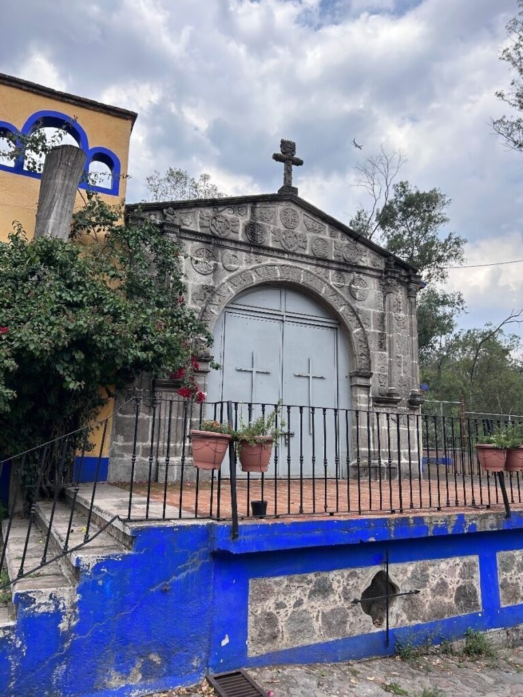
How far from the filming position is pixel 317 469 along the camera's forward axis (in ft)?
24.5

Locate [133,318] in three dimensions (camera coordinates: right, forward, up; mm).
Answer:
(-1287, 5160, 305)

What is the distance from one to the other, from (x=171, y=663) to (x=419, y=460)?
540 cm

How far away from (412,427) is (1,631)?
6.88m

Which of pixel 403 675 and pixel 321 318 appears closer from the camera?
pixel 403 675

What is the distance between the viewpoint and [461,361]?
998 inches

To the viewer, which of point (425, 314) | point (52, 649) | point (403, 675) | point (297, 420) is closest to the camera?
point (52, 649)

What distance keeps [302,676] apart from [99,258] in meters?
4.73

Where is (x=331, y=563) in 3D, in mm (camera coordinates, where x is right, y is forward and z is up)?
(516, 3750, -1574)

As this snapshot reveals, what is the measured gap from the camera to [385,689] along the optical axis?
3.30 metres

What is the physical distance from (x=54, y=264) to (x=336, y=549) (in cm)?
373

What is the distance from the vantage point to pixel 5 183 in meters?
6.28

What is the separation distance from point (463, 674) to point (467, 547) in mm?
998

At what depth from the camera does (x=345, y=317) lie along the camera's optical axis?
8039mm

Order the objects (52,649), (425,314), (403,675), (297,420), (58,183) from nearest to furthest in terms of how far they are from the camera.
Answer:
1. (52,649)
2. (403,675)
3. (58,183)
4. (297,420)
5. (425,314)

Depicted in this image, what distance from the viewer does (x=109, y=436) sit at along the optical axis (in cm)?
632

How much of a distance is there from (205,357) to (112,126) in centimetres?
349

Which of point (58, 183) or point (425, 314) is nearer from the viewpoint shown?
point (58, 183)

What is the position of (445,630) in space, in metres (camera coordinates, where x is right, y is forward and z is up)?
(1.49, 4.15, -2.29)

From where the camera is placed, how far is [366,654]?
3758mm

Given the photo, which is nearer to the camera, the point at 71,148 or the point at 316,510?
the point at 316,510

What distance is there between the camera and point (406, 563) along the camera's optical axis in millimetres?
4082

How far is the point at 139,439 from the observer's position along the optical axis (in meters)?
6.38
